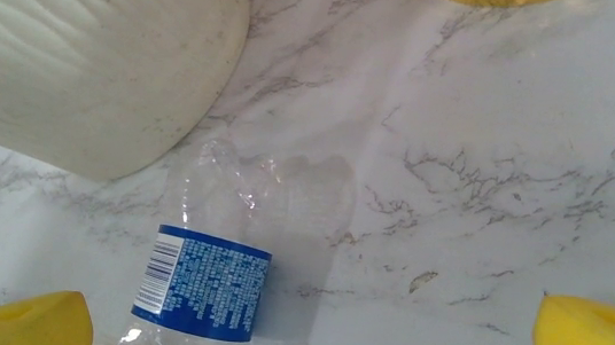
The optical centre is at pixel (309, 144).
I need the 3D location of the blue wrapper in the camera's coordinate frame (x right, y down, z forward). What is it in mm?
(-39, 71, 196)
